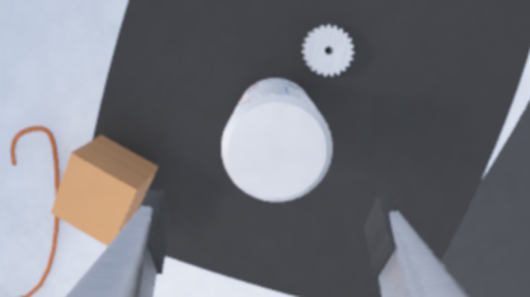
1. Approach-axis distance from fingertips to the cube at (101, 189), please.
approximately 113 millimetres
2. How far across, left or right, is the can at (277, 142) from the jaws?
right: 8 millimetres
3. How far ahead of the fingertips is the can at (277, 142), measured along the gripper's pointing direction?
approximately 84 millimetres
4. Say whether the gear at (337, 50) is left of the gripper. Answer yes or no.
no
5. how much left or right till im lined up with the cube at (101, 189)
left: 128 millimetres
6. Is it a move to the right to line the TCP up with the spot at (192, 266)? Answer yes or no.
no
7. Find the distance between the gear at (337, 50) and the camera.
approximately 316 millimetres
